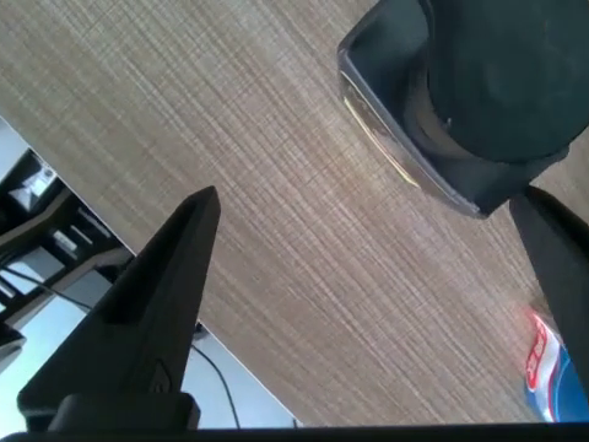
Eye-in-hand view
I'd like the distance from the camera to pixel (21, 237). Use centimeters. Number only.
70.6

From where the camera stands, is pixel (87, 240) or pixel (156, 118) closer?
pixel (156, 118)

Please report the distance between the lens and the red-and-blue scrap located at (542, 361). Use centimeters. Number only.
18.7

